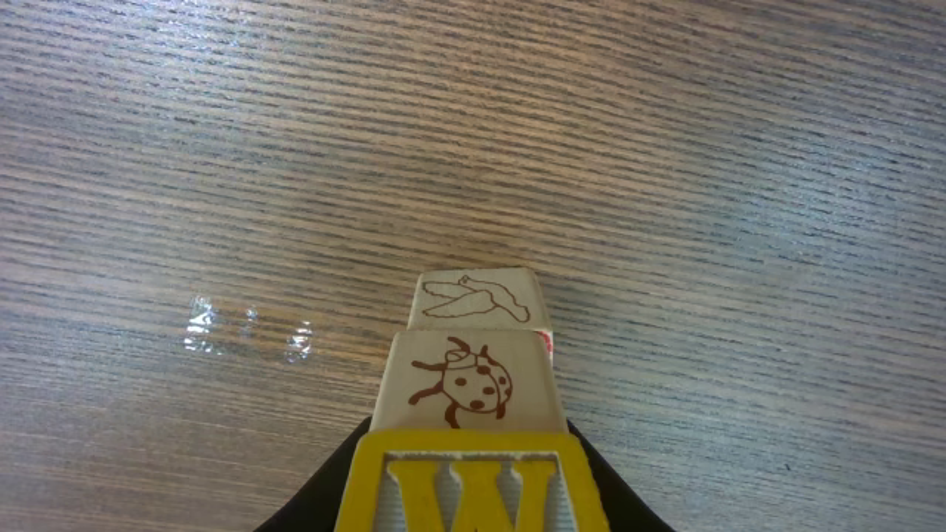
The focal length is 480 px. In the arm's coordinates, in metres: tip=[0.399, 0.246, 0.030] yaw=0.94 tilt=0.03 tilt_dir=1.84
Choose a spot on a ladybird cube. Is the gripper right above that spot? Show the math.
Ladybird cube: at (472, 392)
Where the gripper would land: (465, 335)
Error right in the picture ≈ 0.001 m
Error up in the picture ≈ 0.021 m, ignoring height (the point only appears below the landing spot because of the viewpoint)
Picture right, in the arm's axes = (cos(yaw), sin(yaw)) = (cos(0.94), sin(0.94)) = (0.590, 0.808)
Picture up, in the arm's axes = (-sin(yaw), cos(yaw)) = (-0.808, 0.590)
Move = error right × picture right + error up × picture up = 0.001 × (0.590, 0.808) + 0.021 × (-0.808, 0.590) = (-0.016, 0.013) m
New position = tip + move = (0.399, 0.246) + (-0.016, 0.013) = (0.383, 0.259) m
Distance to move = √((-0.016)² + 0.013²) = 0.021 m
Lined up (within 0.02 m)? 0.021 ≥ 0.02, so no
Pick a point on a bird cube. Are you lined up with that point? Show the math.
Bird cube: at (476, 297)
Where the gripper would land: (465, 335)
Error right in the picture ≈ 0.002 m
Error up in the picture ≈ 0.020 m
Picture right, in the arm's axes = (cos(yaw), sin(yaw)) = (cos(0.94), sin(0.94)) = (0.590, 0.808)
Picture up, in the arm's axes = (-sin(yaw), cos(yaw)) = (-0.808, 0.590)
Move = error right × picture right + error up × picture up = 0.002 × (0.590, 0.808) + 0.020 × (-0.808, 0.590) = (-0.015, 0.013) m
New position = tip + move = (0.399, 0.246) + (-0.015, 0.013) = (0.384, 0.259) m
Distance to move = √((-0.015)² + 0.013²) = 0.01985 m
Lined up (within 0.02 m)? 0.01985 < 0.02, so yes
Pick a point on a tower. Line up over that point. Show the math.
Tower: at (473, 355)
Where the gripper would land: (465, 335)
Error right in the picture ≈ 0.001 m
Error up in the picture ≈ 0.022 m, ignoring height (the point only appears below the landing spot because of the viewpoint)
Picture right, in the arm's axes = (cos(yaw), sin(yaw)) = (cos(0.94), sin(0.94)) = (0.590, 0.808)
Picture up, in the arm's axes = (-sin(yaw), cos(yaw)) = (-0.808, 0.590)
Move = error right × picture right + error up × picture up = 0.001 × (0.590, 0.808) + 0.022 × (-0.808, 0.590) = (-0.017, 0.014) m
New position = tip + move = (0.399, 0.246) + (-0.017, 0.014) = (0.382, 0.260) m
Distance to move = √((-0.017)² + 0.014²) = 0.022 m
Lined up before the move (within 0.02 m)? 0.022 ≥ 0.02, so no
